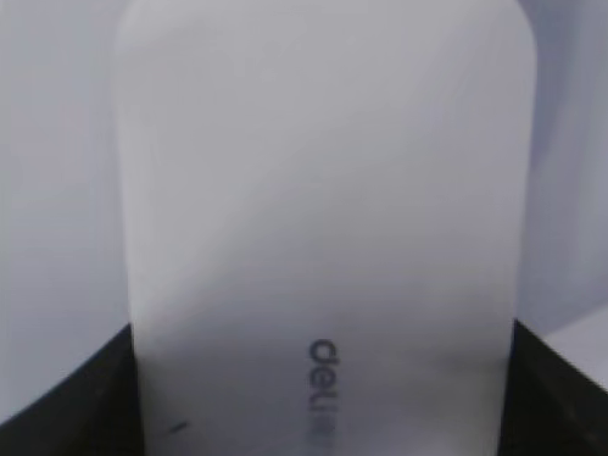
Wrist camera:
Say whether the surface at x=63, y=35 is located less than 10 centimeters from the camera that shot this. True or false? false
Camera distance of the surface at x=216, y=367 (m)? ~0.098 meters
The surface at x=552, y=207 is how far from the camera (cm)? ~13.7 centimeters
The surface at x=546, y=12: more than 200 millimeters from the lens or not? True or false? false
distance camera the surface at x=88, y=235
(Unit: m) ~0.152 meters
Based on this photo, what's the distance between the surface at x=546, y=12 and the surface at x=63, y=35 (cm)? ~10.4 centimeters
